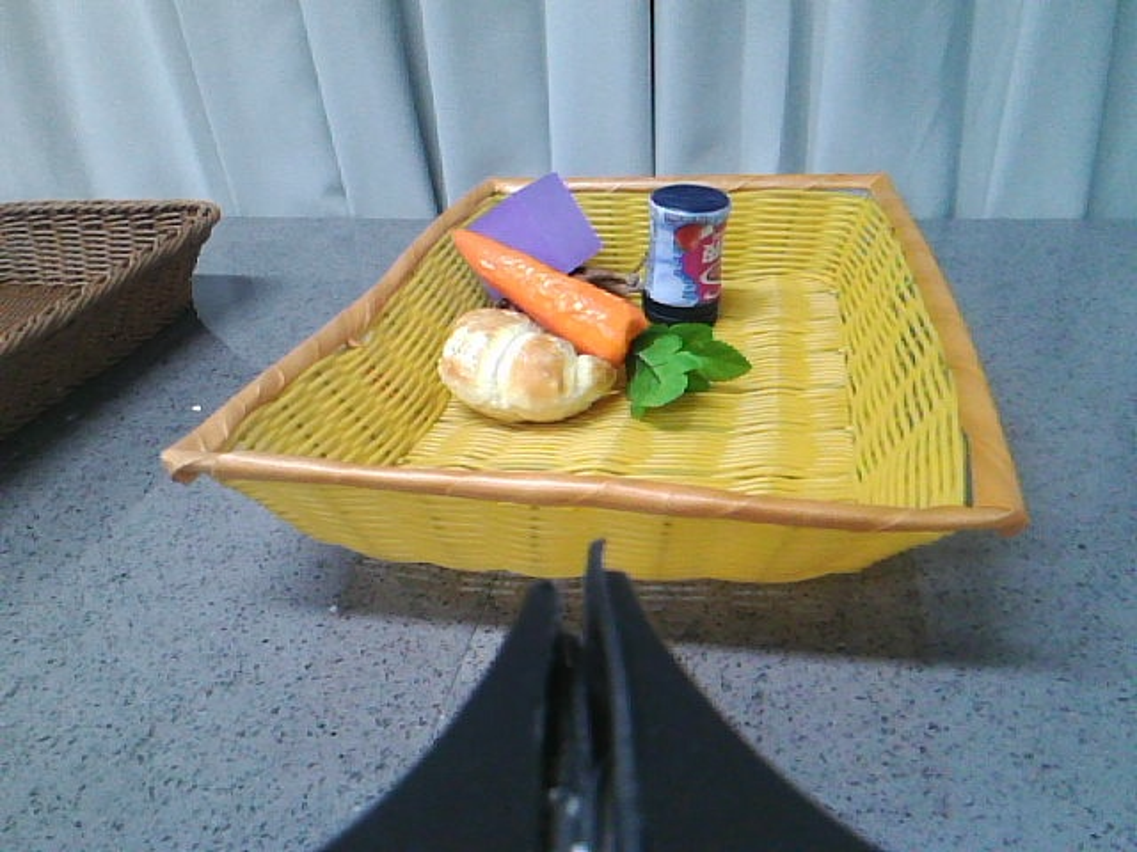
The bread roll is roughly 49 millimetres across.
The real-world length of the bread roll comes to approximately 77 millimetres.
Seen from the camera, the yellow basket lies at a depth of 414 millimetres.
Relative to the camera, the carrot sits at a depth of 470 millimetres.
